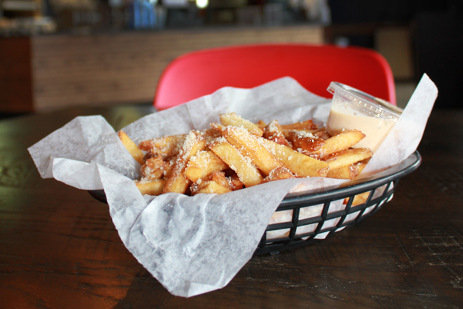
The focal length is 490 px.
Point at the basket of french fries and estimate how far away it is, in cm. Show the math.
Pixel: (236, 176)
Opposite edges: (42, 176), (417, 154)
Span in the image = sqrt((417 - 42)^2 + (176 - 154)^2) = 376 px
Real span ≈ 25.3 cm
Depth = focal length * real span / span in the image = 490 * 25.3 / 376 = 33.0 cm
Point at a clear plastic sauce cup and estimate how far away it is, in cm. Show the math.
Pixel: (360, 115)
Opposite edges: (327, 90), (390, 130)
Span in the image = sqrt((390 - 327)^2 + (130 - 90)^2) = 75 px
Real span ≈ 6.1 cm
Depth = focal length * real span / span in the image = 490 * 6.1 / 75 = 39.9 cm
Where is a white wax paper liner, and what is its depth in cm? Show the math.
Pixel: (181, 219)
Opposite edges: (45, 177), (422, 127)
Span in the image = sqrt((422 - 45)^2 + (177 - 127)^2) = 380 px
Real span ≈ 23.3 cm
Depth = focal length * real span / span in the image = 490 * 23.3 / 380 = 30.0 cm
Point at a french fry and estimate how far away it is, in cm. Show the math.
Pixel: (296, 160)
Opposite edges: (259, 141), (325, 175)
Span in the image = sqrt((325 - 259)^2 + (175 - 141)^2) = 74 px
Real span ≈ 5.0 cm
Depth = focal length * real span / span in the image = 490 * 5.0 / 74 = 33.1 cm
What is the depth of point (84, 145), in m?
0.400
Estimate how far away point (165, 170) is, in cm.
35.3
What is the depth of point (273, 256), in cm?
32.5
